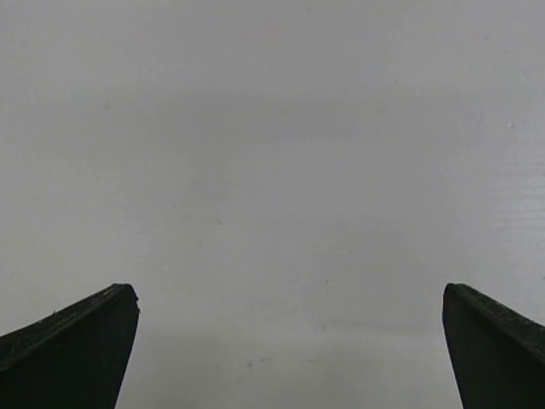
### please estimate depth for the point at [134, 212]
28.4 centimeters

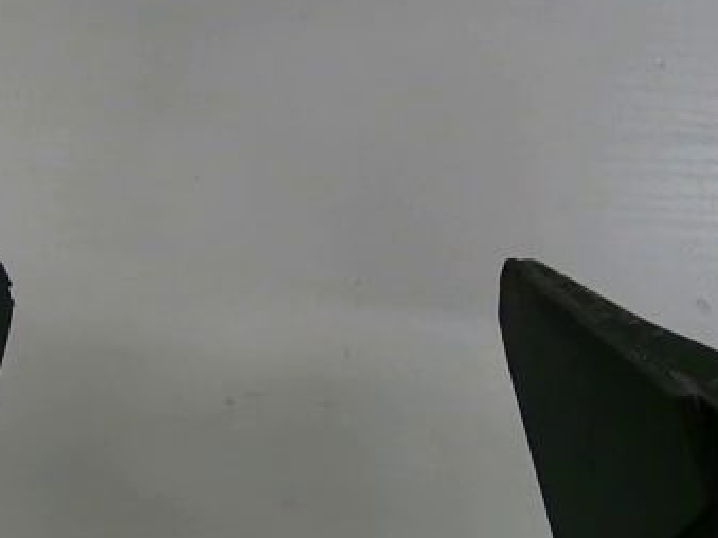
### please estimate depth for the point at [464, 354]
24.6 centimeters

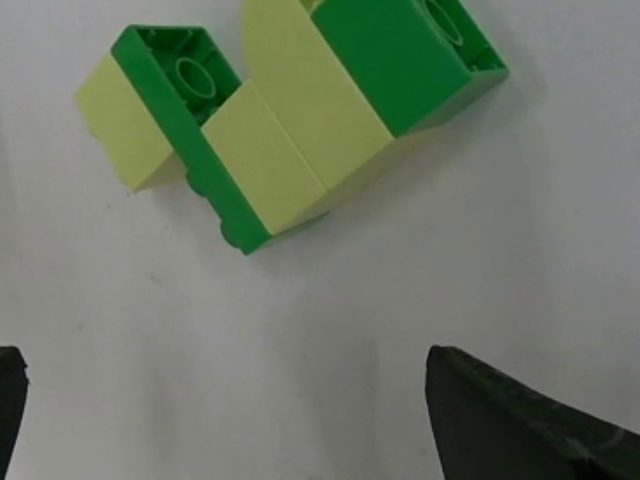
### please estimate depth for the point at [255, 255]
20.2 centimeters

